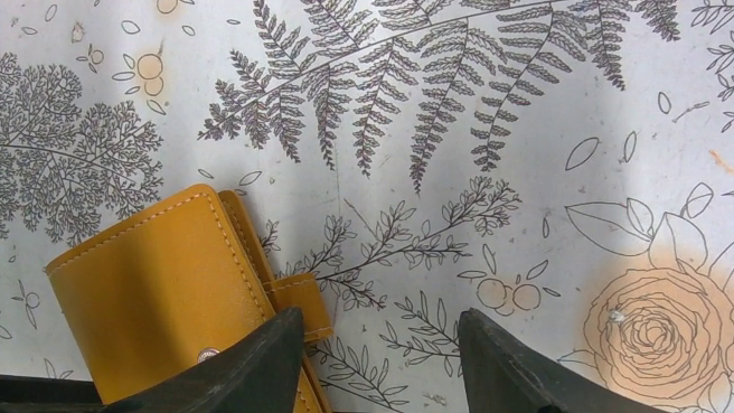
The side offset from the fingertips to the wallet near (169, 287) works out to 6.5 centimetres to the left.
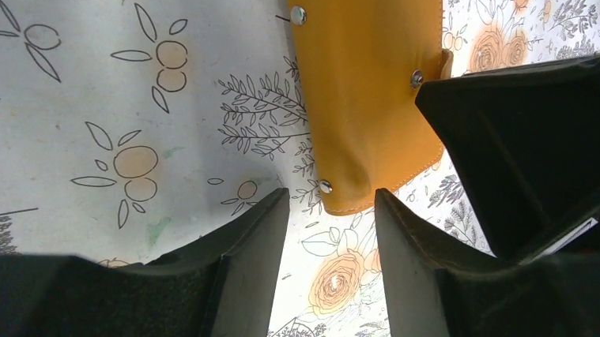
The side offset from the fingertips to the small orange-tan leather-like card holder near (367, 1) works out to 1.4 centimetres to the right.
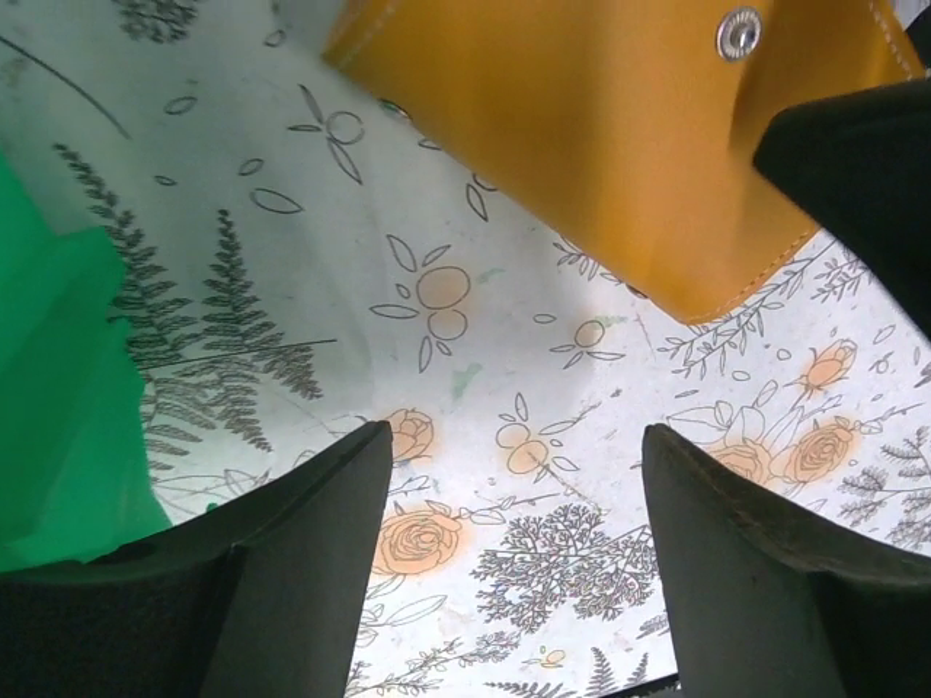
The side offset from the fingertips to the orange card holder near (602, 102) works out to 1.6 centimetres to the right.
